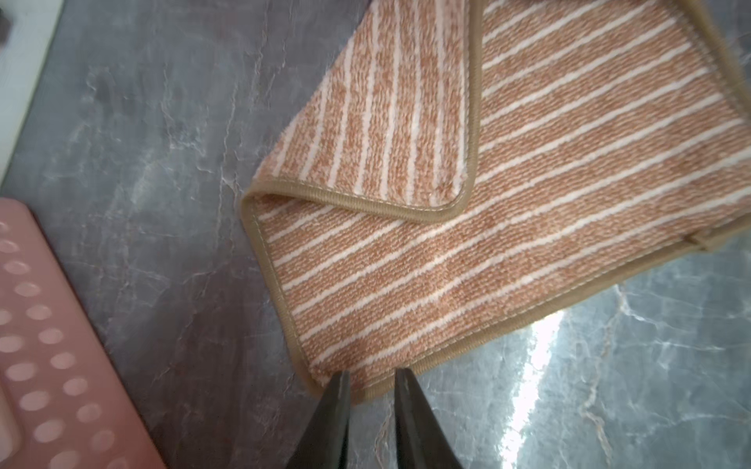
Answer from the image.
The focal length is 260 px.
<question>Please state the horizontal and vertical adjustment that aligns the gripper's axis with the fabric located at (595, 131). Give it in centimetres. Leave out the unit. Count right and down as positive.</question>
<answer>+11.2, -7.1</answer>
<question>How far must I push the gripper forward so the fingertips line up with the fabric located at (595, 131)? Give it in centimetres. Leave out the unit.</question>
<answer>7.7</answer>
